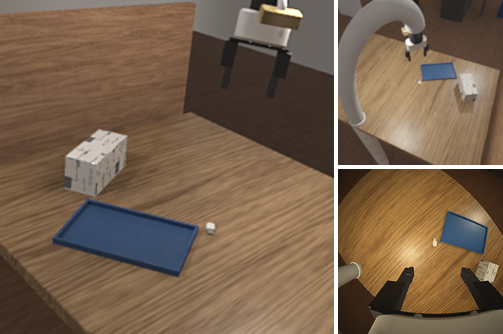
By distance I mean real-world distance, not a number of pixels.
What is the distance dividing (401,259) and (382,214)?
0.773ft

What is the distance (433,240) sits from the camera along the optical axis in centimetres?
39.0

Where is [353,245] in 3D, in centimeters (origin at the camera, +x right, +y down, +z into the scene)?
(-36.0, -3.3, 40.5)

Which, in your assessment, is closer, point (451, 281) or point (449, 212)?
point (449, 212)

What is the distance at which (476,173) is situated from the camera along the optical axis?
47.13 inches

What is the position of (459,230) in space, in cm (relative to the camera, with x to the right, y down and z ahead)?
(17.5, -9.5, 38.8)

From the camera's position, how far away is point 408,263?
0.404 m

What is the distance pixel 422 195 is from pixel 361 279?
1.734 feet

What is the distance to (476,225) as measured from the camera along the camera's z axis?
1.258 ft

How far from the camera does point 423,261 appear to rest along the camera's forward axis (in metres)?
0.402

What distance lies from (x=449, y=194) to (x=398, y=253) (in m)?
0.382

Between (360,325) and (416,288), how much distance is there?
100.41 inches

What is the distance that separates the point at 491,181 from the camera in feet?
3.919

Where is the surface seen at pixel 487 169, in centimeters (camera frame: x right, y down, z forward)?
(154.6, -199.9, 113.3)

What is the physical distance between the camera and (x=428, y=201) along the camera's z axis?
15.14 inches

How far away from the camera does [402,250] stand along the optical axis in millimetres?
401

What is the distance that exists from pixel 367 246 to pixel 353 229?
144 mm

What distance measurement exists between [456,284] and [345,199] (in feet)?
2.718

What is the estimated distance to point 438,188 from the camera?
0.379 m
